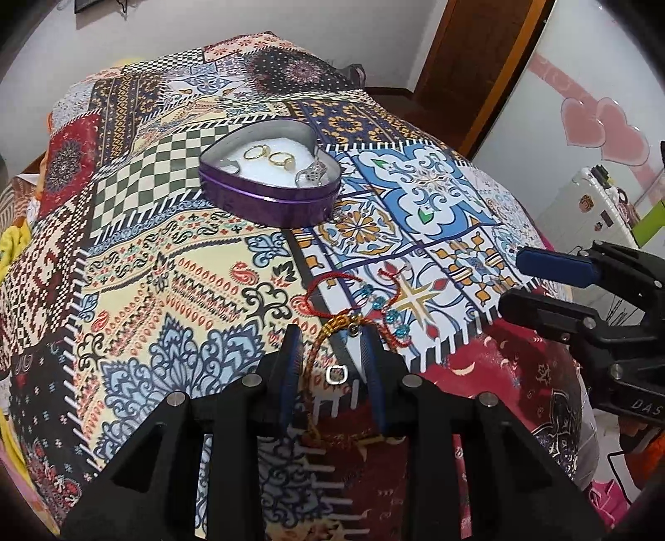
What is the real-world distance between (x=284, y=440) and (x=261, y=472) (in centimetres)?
2.1

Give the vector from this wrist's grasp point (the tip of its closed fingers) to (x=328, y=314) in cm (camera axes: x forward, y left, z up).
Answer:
(0.3, 0.2, 1.0)

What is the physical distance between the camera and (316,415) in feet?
0.345

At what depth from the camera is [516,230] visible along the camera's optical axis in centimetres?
23.4

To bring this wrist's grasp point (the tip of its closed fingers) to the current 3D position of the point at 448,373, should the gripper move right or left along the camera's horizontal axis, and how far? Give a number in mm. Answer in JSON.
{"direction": "right", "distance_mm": 61}

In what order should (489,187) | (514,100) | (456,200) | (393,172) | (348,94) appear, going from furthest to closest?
(514,100) → (348,94) → (489,187) → (393,172) → (456,200)

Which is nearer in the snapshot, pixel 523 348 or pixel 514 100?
pixel 523 348

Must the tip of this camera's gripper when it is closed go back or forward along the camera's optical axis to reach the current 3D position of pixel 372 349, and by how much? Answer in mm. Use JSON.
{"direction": "back", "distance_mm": 32}

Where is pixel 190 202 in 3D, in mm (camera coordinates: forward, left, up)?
(161, 104, 47)

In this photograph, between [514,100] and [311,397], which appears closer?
[311,397]

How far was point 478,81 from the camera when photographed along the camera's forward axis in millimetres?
1168

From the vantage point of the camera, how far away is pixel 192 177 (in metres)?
0.177

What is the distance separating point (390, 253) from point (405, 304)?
0.135 feet

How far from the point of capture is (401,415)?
6.6cm

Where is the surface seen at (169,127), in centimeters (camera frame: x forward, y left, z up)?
(29.3, 25.6, 22.0)

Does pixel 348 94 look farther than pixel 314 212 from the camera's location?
Yes

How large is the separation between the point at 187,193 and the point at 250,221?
2.35 inches

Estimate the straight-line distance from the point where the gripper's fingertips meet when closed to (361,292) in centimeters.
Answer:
3.0

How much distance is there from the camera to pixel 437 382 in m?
0.114

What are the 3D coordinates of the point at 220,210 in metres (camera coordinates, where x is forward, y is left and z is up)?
(0.166, 0.080, 0.041)

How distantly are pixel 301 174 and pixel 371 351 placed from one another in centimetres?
12.4

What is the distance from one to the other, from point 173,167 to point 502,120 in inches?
48.33

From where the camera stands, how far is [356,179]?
0.210 meters

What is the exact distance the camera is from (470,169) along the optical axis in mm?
278

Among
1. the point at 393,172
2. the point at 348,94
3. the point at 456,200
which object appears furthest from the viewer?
the point at 348,94

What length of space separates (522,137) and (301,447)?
123.5cm

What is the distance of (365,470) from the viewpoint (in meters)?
0.090
